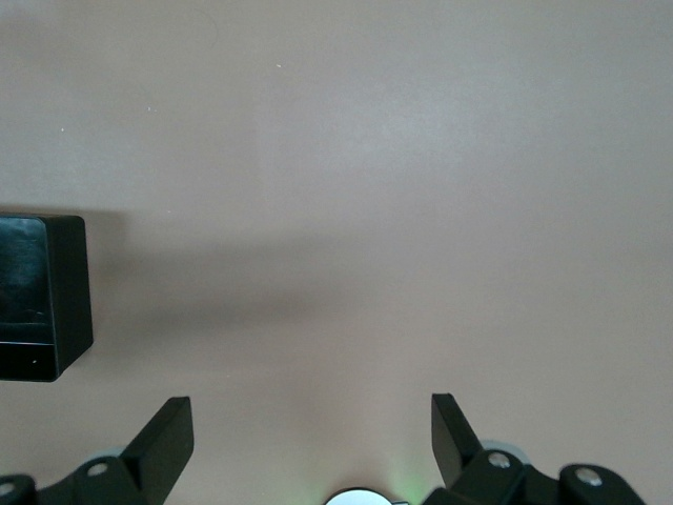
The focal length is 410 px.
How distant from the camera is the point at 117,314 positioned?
0.68 m

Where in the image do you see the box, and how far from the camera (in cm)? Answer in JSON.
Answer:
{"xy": [37, 294], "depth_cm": 63.5}

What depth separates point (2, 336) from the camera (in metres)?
0.65

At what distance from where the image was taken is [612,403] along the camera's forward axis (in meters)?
0.69

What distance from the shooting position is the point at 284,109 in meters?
0.60

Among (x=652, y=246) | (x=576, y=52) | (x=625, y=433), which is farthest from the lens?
(x=625, y=433)

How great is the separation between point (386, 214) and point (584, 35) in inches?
14.86

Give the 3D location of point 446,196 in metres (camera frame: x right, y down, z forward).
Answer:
(0.165, -0.089, 0.625)

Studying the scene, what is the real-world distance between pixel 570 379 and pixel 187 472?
692mm

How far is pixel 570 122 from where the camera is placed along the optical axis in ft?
1.97

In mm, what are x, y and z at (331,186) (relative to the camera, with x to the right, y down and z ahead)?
(-11, -103, 626)

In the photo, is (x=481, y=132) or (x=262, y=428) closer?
(x=481, y=132)

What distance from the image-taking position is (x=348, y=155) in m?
0.62

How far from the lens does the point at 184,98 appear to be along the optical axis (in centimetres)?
60.4

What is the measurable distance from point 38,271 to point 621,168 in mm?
909

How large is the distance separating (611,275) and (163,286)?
28.43 inches

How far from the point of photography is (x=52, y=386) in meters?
0.70

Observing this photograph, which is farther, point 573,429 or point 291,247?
point 573,429
